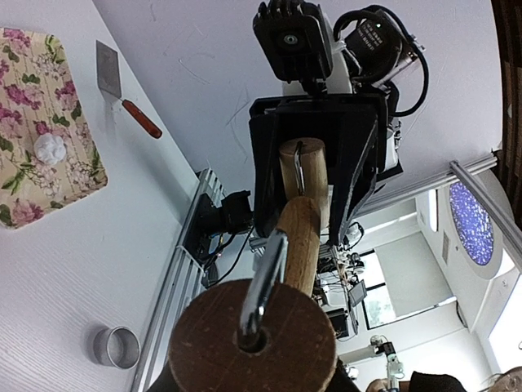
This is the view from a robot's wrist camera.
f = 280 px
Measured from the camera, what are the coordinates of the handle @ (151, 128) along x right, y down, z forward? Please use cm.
(-17.6, -10.7, 44.5)
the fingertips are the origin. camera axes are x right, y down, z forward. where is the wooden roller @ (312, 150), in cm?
(3.3, -7.5, 6.0)
